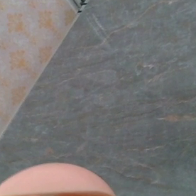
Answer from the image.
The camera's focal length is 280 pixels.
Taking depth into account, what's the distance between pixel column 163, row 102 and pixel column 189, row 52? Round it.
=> 10cm.
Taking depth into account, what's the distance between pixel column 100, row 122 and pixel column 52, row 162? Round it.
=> 12cm.
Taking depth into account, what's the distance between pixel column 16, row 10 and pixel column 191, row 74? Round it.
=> 48cm.
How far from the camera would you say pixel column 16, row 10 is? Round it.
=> 72cm.
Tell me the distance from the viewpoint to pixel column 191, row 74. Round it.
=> 45cm.
